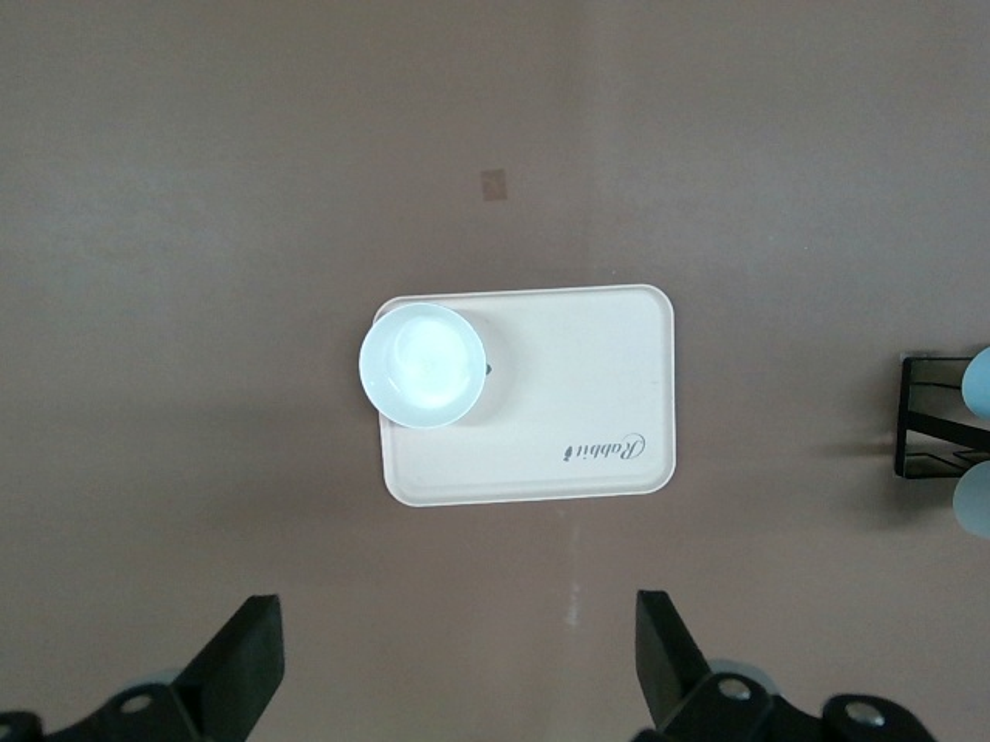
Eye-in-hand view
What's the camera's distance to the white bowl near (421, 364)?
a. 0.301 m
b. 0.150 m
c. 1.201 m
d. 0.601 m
d
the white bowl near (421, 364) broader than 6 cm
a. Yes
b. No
a
